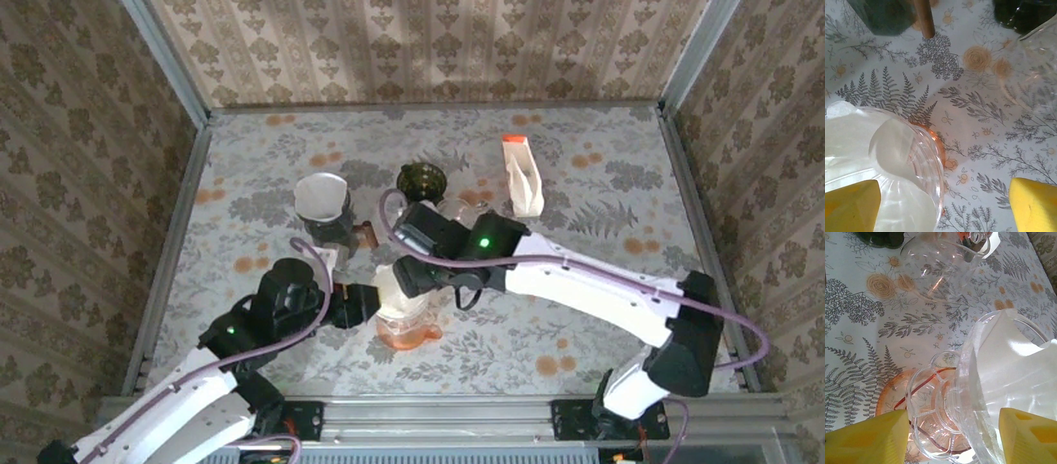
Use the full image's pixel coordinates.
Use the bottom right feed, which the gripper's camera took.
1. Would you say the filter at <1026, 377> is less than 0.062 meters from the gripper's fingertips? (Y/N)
N
